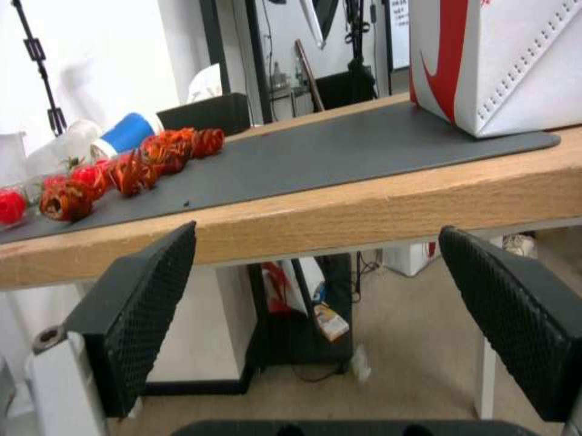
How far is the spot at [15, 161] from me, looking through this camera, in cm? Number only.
57.3

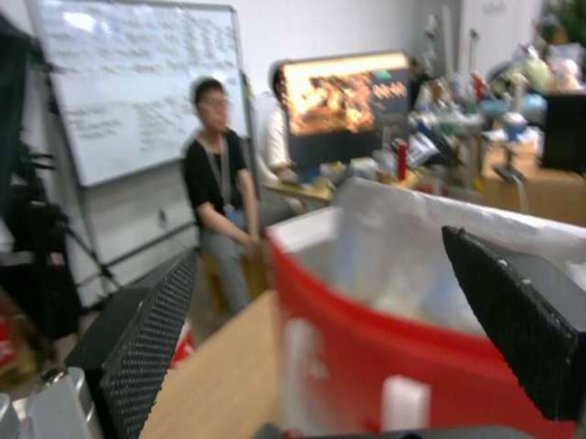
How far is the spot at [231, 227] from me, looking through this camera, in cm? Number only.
174.7

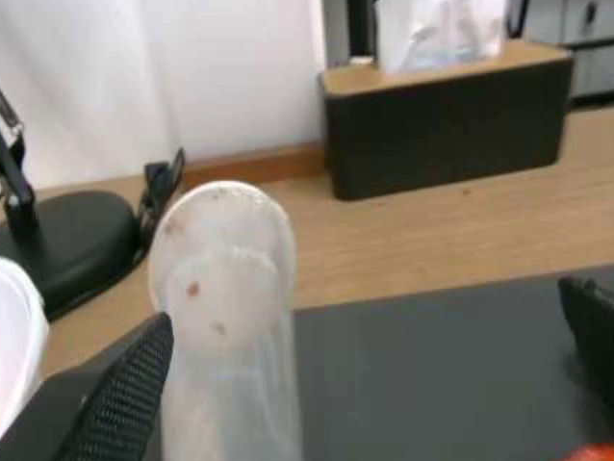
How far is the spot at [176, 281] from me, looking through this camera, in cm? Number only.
23.7

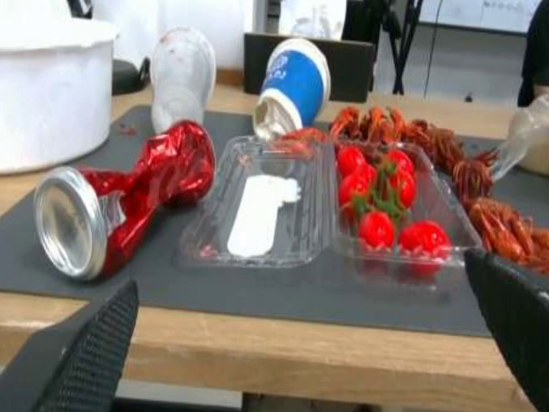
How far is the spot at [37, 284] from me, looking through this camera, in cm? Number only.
25.8

